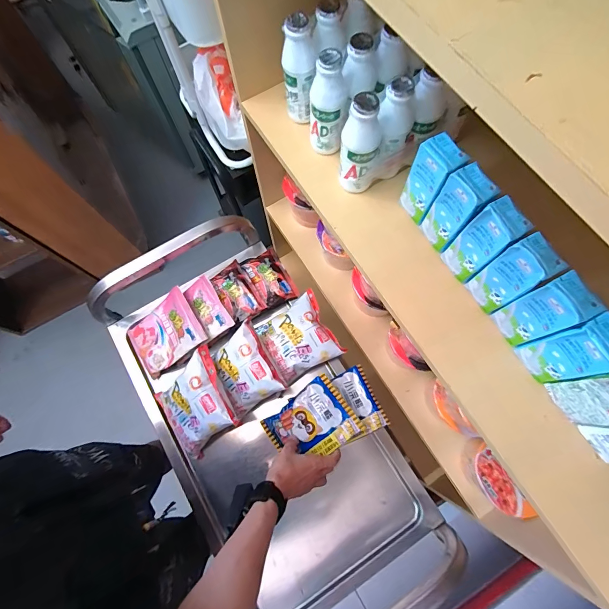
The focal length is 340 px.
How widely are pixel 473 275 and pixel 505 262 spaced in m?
0.061

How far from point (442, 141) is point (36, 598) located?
59.9 centimetres

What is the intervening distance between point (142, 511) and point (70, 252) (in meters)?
0.949

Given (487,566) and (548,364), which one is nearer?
(548,364)

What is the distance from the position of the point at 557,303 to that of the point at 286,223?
2.130 feet

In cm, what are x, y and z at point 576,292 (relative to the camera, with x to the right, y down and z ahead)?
(27.4, -1.2, 34.5)

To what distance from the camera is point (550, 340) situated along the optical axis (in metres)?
0.379

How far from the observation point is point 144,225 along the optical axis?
1.928m

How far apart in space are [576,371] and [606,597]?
250 mm

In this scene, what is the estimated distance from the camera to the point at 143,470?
67.7 centimetres

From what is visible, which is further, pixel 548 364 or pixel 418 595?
pixel 418 595

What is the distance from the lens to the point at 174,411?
0.642m

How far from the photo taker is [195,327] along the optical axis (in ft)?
2.258

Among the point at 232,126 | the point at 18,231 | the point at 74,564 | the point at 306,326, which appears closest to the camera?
the point at 74,564

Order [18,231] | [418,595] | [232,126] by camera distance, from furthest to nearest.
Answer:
[18,231], [232,126], [418,595]

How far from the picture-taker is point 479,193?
0.381 metres

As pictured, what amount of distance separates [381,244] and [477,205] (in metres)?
0.164

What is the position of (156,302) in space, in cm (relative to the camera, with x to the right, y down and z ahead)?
(-33.5, -0.4, 77.0)

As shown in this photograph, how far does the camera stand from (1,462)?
19.84 inches

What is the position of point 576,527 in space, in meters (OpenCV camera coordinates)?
(0.325, 0.266, 0.407)

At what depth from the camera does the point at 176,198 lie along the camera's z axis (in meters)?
1.884

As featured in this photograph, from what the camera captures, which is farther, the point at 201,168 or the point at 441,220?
the point at 201,168

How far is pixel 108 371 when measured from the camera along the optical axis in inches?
62.49
